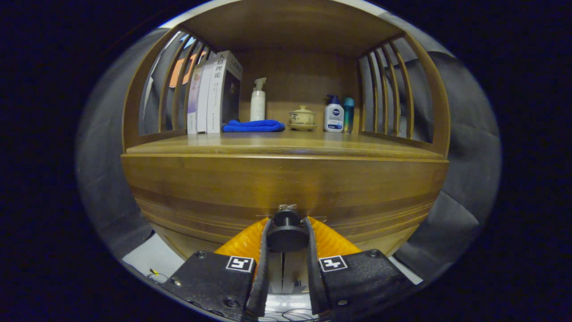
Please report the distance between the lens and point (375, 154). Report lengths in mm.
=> 121
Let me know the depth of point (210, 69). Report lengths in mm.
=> 241
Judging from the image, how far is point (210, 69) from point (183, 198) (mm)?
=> 348
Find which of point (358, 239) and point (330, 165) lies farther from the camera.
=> point (358, 239)
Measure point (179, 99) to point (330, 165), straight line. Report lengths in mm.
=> 374
